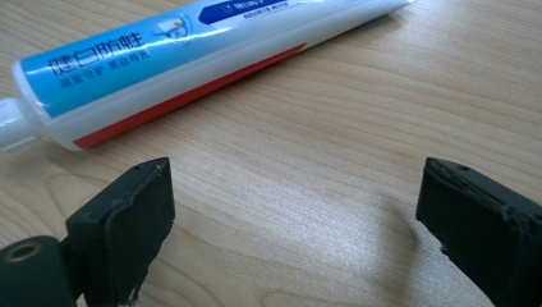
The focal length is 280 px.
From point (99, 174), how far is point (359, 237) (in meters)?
0.109

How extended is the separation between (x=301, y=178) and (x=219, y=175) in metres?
0.034

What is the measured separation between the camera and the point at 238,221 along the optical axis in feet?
0.350

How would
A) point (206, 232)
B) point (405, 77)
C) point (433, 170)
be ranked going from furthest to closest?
1. point (405, 77)
2. point (206, 232)
3. point (433, 170)

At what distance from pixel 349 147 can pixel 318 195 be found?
0.086ft

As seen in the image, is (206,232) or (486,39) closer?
(206,232)

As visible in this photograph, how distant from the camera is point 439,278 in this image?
96mm

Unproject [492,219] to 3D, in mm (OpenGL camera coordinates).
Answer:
(49, -15, -60)

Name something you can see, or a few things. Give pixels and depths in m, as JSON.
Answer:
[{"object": "tube", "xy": [184, 58], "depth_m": 0.110}]

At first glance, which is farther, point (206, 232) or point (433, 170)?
point (206, 232)

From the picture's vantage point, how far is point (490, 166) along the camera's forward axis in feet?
0.380

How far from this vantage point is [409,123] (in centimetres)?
12.7

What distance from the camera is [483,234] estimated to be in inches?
2.47

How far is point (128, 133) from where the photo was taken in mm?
126

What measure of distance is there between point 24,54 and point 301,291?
186 millimetres

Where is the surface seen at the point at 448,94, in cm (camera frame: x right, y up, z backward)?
(8.6, 2.9, -13.4)

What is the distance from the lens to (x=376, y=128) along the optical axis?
0.126m

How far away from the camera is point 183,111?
13.1cm
